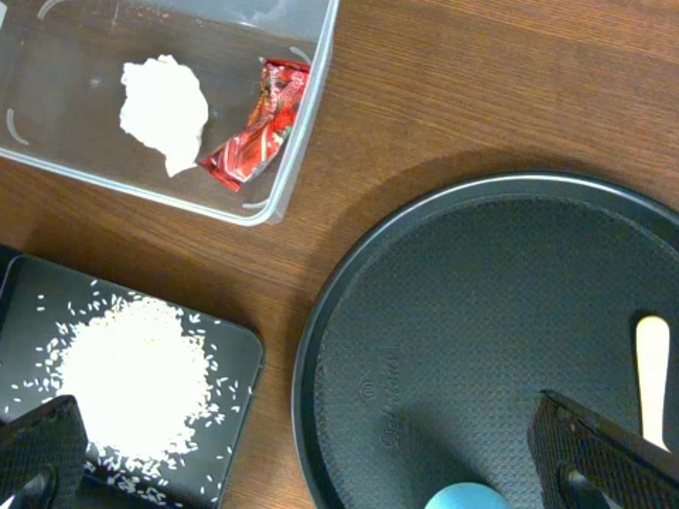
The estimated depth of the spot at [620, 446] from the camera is 0.072 m.
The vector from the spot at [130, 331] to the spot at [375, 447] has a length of 0.231 m.
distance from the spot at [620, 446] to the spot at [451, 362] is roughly 0.315 m
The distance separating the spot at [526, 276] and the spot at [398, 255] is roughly 0.104 m.
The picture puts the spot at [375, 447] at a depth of 0.377 m.
